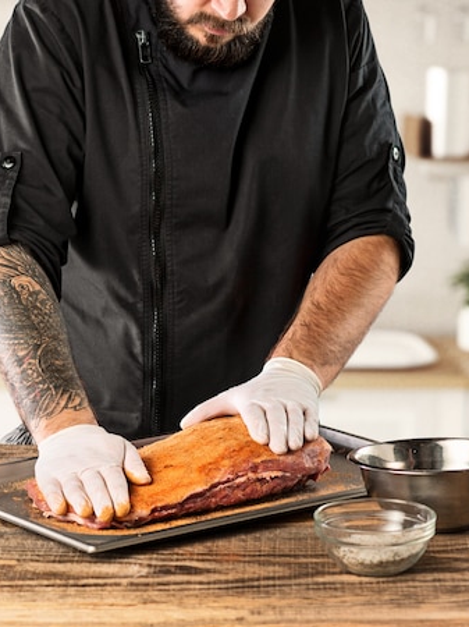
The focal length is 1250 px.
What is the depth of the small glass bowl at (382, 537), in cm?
142.4
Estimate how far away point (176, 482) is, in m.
1.628
